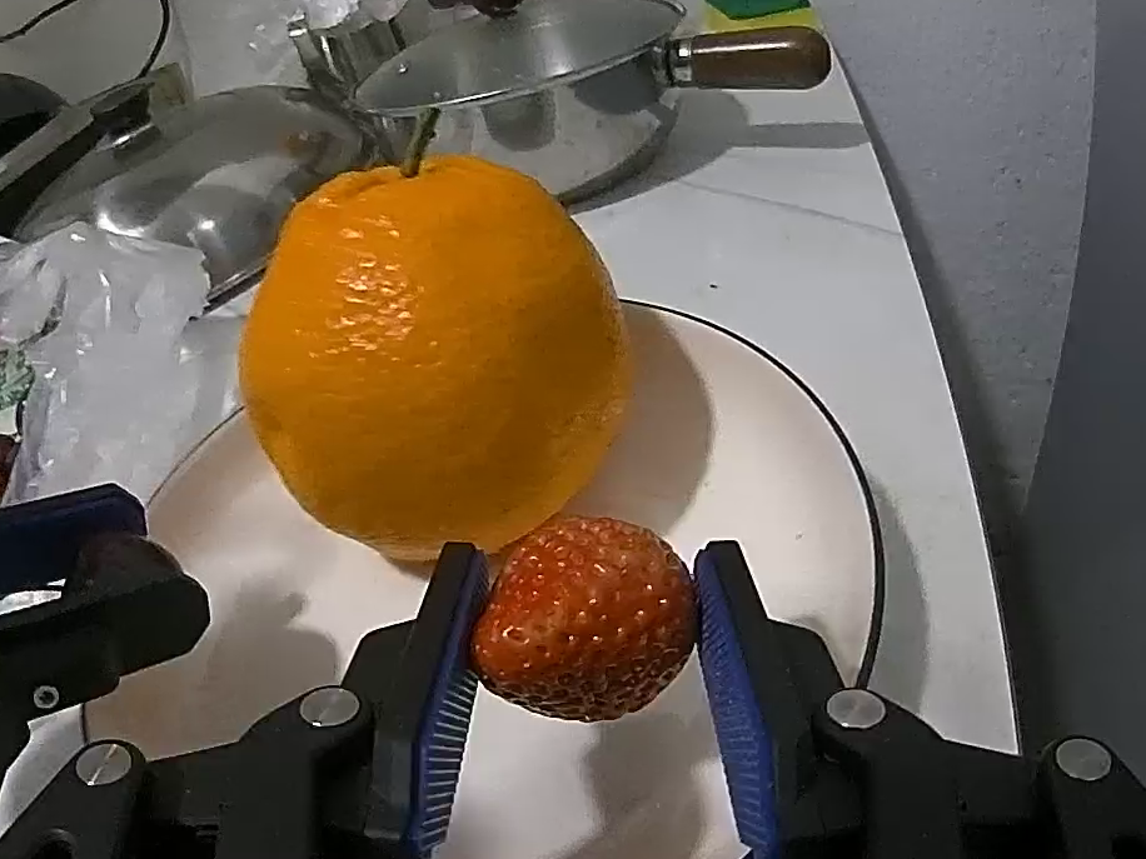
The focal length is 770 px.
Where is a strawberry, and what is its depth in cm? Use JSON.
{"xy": [588, 623], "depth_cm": 10.0}
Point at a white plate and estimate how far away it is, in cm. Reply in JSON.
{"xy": [588, 837], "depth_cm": 12.4}
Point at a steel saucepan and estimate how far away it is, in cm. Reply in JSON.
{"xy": [561, 93], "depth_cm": 30.5}
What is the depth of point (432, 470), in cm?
14.4
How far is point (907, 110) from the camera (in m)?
0.592
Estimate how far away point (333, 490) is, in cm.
15.1
